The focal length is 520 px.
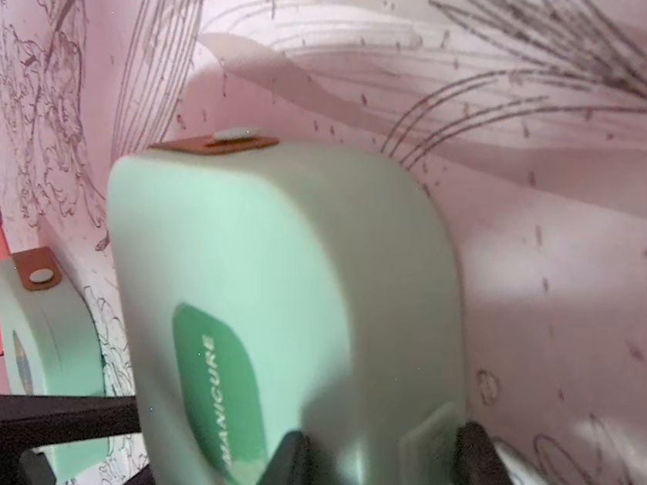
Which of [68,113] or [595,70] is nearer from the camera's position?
[595,70]

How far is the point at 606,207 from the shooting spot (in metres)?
0.07

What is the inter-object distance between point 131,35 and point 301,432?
15.1 centimetres

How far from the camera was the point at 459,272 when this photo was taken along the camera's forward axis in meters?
0.10

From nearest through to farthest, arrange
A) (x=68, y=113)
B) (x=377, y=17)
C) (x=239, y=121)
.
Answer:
(x=377, y=17) → (x=239, y=121) → (x=68, y=113)

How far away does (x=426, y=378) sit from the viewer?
9.4 centimetres

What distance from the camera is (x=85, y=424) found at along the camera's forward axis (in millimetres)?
187

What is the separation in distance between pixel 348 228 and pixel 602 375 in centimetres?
4.6

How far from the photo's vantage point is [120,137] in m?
0.22

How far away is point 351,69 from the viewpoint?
10.7 centimetres

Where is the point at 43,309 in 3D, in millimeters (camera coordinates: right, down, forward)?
(-151, 31, 313)

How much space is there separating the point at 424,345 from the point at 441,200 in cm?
2.5

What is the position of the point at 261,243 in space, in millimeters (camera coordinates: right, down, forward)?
(-11, 0, 97)

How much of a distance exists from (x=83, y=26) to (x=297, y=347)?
7.53 inches

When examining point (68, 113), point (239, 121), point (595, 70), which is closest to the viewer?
point (595, 70)

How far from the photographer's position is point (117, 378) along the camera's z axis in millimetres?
300

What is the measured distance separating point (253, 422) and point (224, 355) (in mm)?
15

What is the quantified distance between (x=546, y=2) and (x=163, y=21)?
0.436 feet

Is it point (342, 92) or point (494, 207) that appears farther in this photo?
point (342, 92)

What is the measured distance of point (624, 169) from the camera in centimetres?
6.9

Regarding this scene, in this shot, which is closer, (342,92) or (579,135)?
(579,135)

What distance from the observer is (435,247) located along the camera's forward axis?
94mm

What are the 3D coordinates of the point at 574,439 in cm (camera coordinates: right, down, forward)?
(4.3, 3.1, 8.8)
